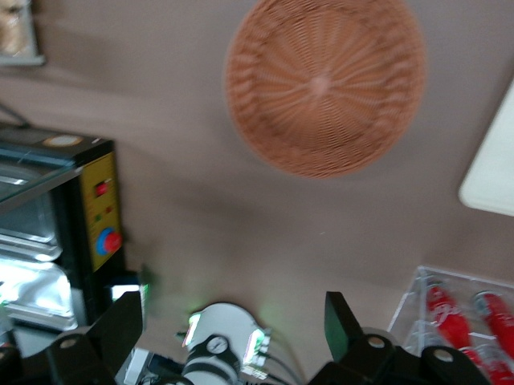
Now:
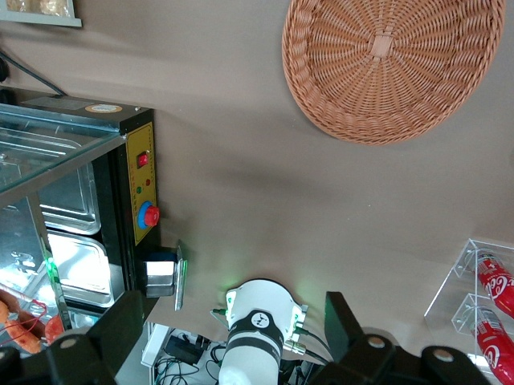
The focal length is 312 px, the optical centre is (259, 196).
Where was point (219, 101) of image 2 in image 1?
[175, 133]
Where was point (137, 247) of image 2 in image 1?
[96, 273]
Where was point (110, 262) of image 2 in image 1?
[72, 286]
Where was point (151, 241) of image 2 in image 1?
[115, 264]
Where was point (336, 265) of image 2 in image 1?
[294, 290]
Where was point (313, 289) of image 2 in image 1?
[275, 313]
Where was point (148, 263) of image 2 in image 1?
[112, 286]
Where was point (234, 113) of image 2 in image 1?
[189, 145]
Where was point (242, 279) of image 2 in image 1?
[206, 302]
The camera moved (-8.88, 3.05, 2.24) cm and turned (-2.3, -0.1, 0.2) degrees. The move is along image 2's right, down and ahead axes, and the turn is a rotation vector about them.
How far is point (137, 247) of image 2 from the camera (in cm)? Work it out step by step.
Same point in image 1: (96, 273)
Lens distortion: small
Without the rotation = (96, 273) rotated by (2.3, 0.1, -0.2) degrees = (98, 260)
Parallax in x = 98 - 137 = -39 px
Pixels from centre = 98 - 259 = -161 px
Depth = (focal length × move right - pixels from centre × move ahead) / parallax = (312 × (-8.88) - (-161) × 2.24) / (-39) = (-2770.56 - (-360.64)) / (-39) = -2409.92 / (-39) = 61.8 cm
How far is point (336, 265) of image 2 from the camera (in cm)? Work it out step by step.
Same point in image 1: (294, 290)
Lens distortion: small
Without the rotation = (294, 290) rotated by (2.3, 0.1, -0.2) degrees = (294, 276)
Parallax in x = 294 - 336 = -42 px
Pixels from centre = 294 - 259 = 35 px
Depth = (focal length × move right - pixels from centre × move ahead) / parallax = (312 × (-8.88) - 35 × 2.24) / (-42) = (-2770.56 - 78.4) / (-42) = -2848.96 / (-42) = 67.8 cm
